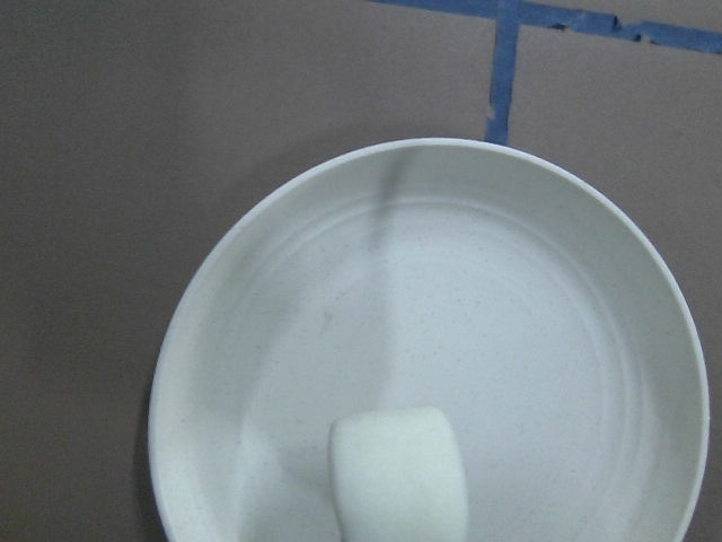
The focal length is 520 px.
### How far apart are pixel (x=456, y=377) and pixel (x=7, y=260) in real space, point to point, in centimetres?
18.2cm.

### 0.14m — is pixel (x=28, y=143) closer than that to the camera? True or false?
False.

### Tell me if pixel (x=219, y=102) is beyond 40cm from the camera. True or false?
False.

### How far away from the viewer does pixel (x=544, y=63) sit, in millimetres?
222mm.

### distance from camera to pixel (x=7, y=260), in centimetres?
20.2cm.

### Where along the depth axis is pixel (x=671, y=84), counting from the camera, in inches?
8.9in.

